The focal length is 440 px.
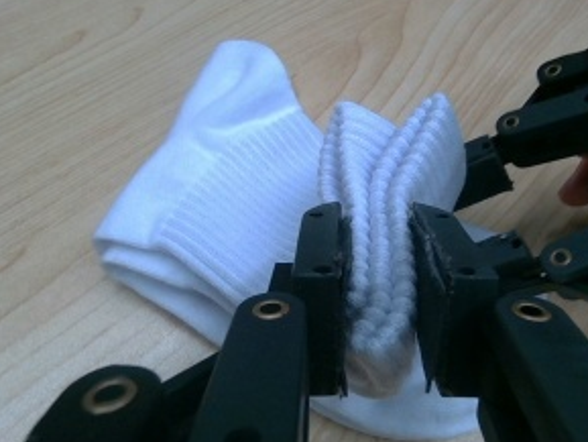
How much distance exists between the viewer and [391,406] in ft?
0.340

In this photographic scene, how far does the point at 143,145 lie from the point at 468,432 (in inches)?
6.13

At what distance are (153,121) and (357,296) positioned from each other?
0.139m

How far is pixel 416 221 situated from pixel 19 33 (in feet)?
0.735

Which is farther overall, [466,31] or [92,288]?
[466,31]

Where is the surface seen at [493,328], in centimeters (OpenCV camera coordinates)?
(3.1, 1.7, 6.7)

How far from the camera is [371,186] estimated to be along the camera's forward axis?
0.114 metres

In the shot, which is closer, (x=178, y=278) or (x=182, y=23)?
(x=178, y=278)

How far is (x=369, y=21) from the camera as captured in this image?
0.250 meters

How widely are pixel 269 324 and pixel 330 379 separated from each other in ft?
0.062

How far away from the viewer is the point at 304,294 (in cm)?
7.7

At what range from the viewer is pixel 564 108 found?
0.130 m

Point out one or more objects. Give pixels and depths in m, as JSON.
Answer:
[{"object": "white sock", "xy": [237, 194], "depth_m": 0.130}]

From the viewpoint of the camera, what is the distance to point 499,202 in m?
0.177

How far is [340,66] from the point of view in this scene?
0.224m

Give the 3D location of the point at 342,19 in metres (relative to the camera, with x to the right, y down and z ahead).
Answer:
(0.028, -0.115, 0.249)

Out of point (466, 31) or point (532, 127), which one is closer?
point (532, 127)

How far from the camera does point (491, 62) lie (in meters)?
0.234
